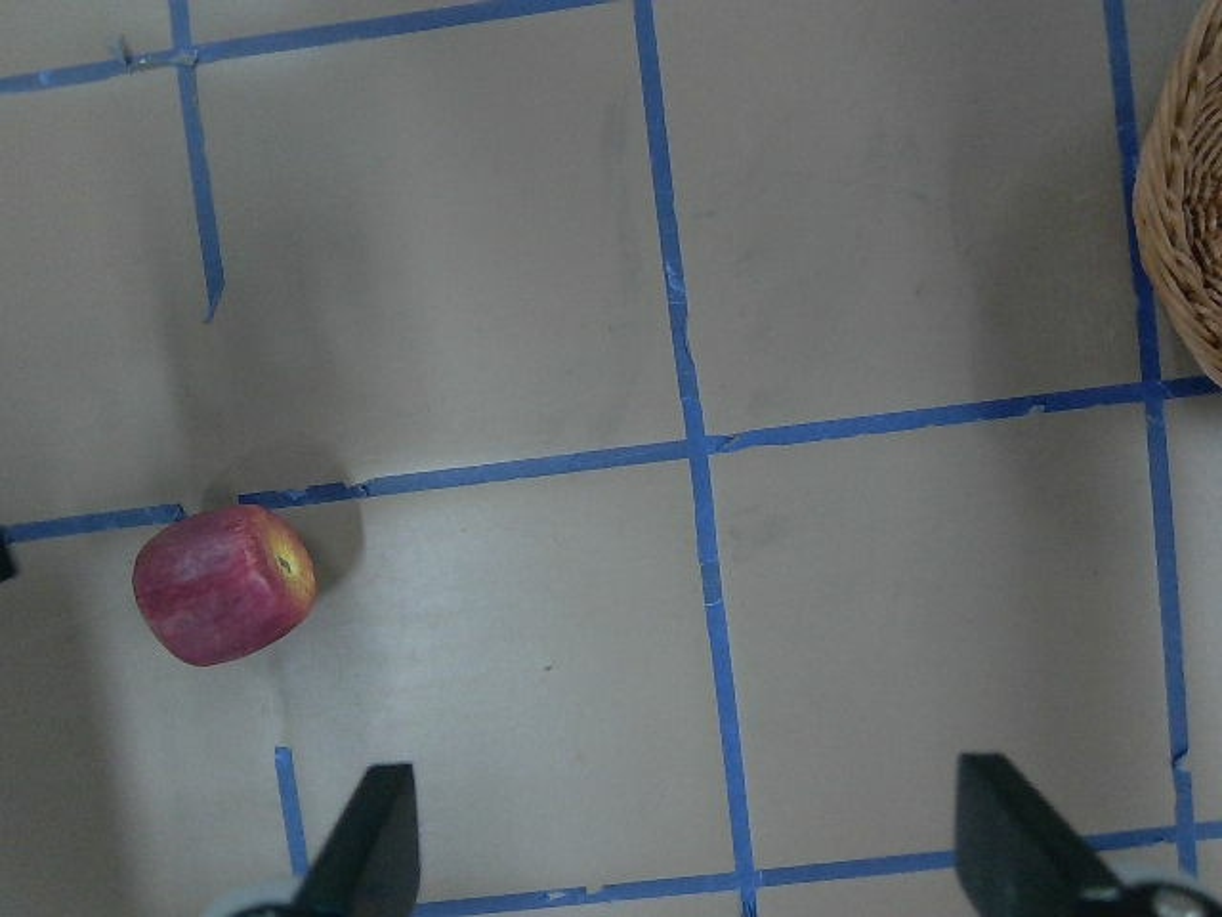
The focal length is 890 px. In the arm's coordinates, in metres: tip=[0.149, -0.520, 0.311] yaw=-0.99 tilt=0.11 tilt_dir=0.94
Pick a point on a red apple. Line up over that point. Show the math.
Red apple: at (222, 581)
Where the gripper would land: (664, 564)
Error right in the image ≈ -0.211 m
Error up in the image ≈ 0.003 m
Image right, in the arm's axes = (cos(yaw), sin(yaw)) = (cos(-0.99), sin(-0.99)) = (0.549, -0.836)
Image up, in the arm's axes = (-sin(yaw), cos(yaw)) = (0.836, 0.549)
Move = error right × image right + error up × image up = -0.211 × (0.549, -0.836) + 0.003 × (0.836, 0.549) = (-0.113, 0.178) m
Target = tip + move = (0.149, -0.520) + (-0.113, 0.178) = (0.036, -0.342) m
Distance to move = √((-0.113)² + 0.178²) = 0.211 m
Lined up before moving (within 0.02 m)? 0.211 ≥ 0.02, so no
